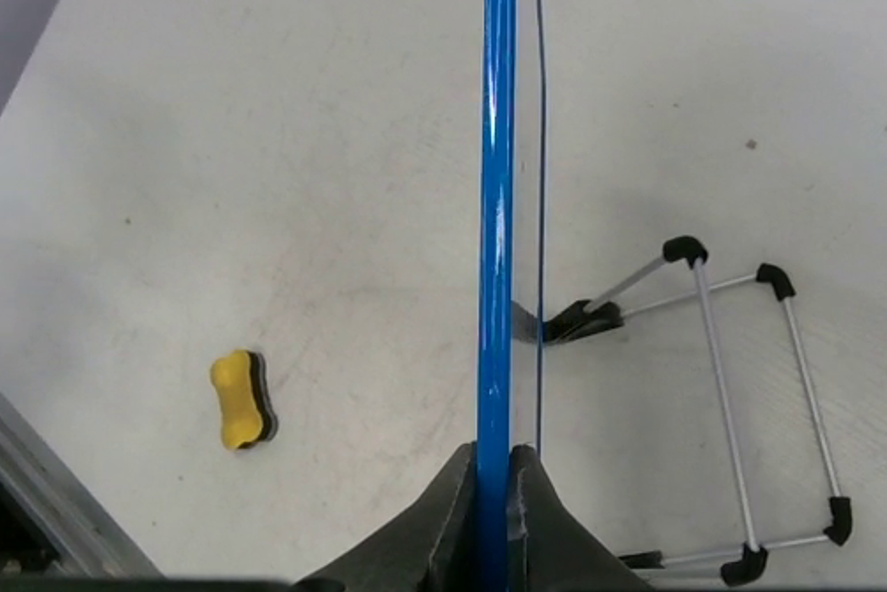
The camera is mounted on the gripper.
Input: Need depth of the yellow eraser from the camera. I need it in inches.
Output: 19.9
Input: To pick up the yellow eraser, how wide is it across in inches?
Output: 1.4
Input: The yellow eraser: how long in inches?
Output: 2.9
